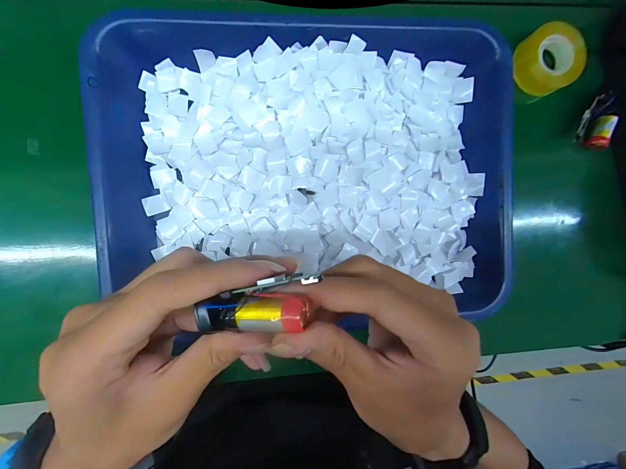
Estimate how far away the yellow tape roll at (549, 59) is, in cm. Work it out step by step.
Endpoints: (548, 22), (548, 94)
Actual size ≈ 6.7 cm
Apparent size = 94 - 22 = 72 px
Focal length ≈ 270 px
Distance = focal length × actual size / apparent size = 270 × 6.7 / 72 = 25.1 cm
